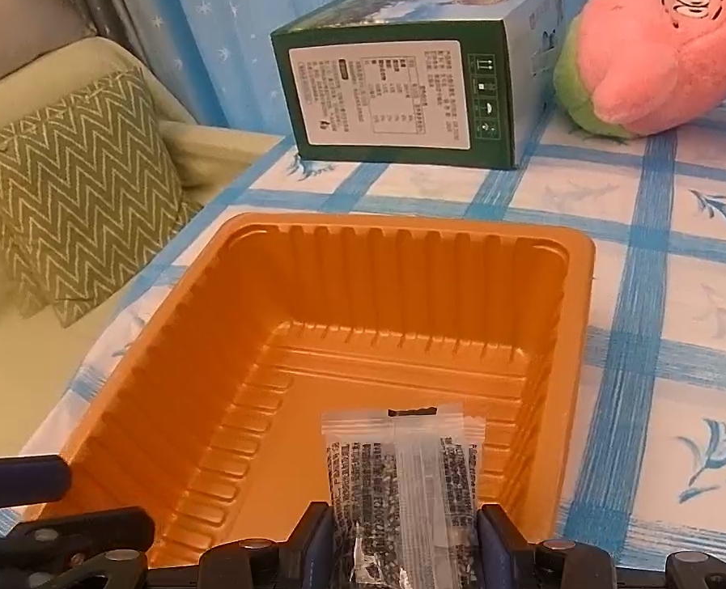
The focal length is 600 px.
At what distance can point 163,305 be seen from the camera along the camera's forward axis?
0.315 m

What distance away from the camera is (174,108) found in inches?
51.10

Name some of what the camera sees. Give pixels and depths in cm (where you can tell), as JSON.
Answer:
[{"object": "orange plastic tray", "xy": [213, 307], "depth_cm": 33.3}, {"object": "green box", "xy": [415, 72], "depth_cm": 45.3}, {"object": "pink plush", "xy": [674, 48], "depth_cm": 41.2}, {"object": "zigzag cushion", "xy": [75, 193], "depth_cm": 102.7}, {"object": "clear snack packet", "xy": [399, 527]}]

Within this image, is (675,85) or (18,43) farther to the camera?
(18,43)

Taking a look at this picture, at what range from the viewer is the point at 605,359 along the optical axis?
305 millimetres

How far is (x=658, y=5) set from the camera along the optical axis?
42.9 cm

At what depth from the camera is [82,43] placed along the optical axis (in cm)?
117.2

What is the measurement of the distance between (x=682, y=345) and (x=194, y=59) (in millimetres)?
1237

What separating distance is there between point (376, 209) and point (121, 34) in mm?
1138

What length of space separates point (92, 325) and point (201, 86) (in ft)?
1.983

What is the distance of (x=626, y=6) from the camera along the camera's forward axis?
43.9cm

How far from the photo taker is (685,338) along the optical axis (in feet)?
0.996

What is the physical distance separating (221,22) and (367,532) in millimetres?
1226

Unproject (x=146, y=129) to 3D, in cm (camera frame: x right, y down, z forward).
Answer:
(-43.2, -33.6, 112.6)

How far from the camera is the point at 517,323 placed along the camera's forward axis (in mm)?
316

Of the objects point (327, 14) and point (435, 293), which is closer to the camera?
point (435, 293)

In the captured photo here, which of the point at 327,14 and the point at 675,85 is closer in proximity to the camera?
the point at 675,85

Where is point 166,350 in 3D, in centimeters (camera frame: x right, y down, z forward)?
(-10.2, 2.7, 30.1)
